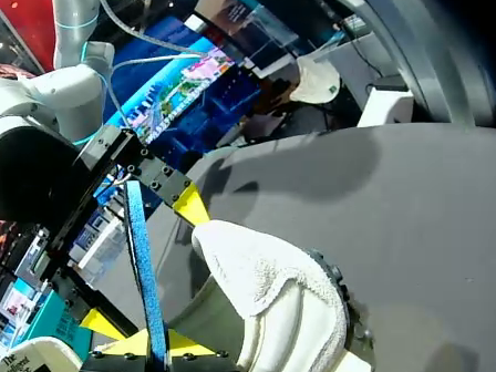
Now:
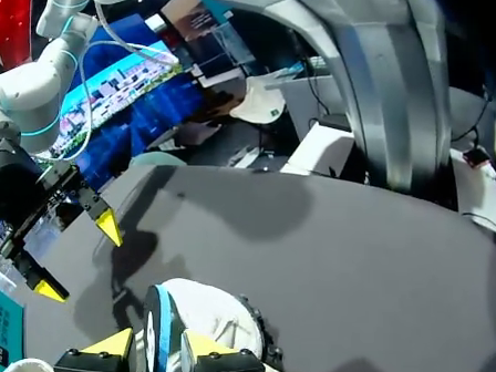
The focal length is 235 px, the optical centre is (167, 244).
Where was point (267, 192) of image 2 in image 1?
[332, 150]
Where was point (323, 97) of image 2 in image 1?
[372, 59]
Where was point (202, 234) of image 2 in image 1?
[270, 207]
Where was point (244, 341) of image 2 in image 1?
[317, 311]
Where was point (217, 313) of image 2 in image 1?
[269, 265]
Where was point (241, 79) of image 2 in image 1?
[293, 63]
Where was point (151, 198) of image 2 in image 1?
[218, 184]
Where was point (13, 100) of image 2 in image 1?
[49, 96]
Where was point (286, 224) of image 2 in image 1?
[358, 178]
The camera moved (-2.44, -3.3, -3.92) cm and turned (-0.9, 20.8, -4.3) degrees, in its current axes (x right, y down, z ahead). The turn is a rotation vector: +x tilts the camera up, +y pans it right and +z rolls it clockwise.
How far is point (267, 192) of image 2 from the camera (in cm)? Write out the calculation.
Match in image 1: (332, 150)
Lens distortion: too large to triangulate
Depth ≈ 33.5 cm
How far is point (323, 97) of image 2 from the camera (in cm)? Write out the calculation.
Match in image 1: (372, 59)
Lens distortion: too large to triangulate
Depth ≈ 65.8 cm
